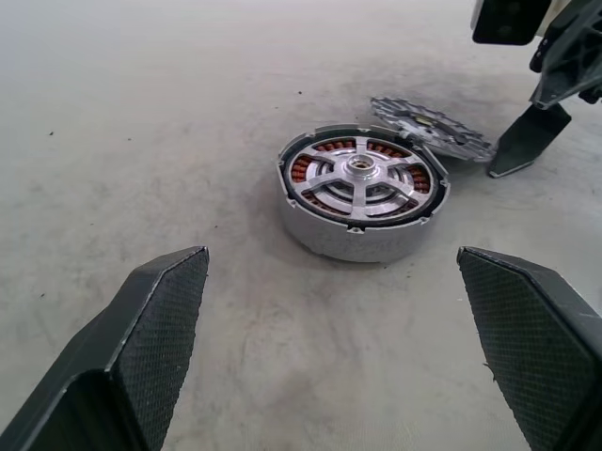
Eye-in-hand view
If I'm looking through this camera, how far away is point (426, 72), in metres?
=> Around 0.35 metres.
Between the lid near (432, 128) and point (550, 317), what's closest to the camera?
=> Point (550, 317).
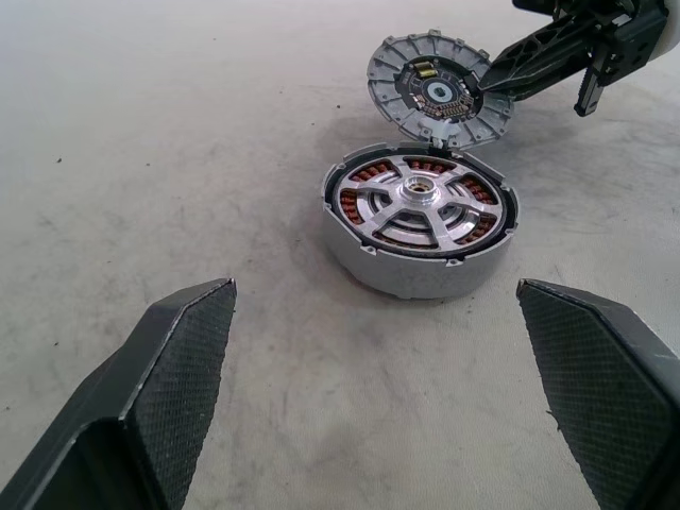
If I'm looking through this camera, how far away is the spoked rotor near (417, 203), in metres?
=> Around 0.20 metres.
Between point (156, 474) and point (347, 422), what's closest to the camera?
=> Point (156, 474).
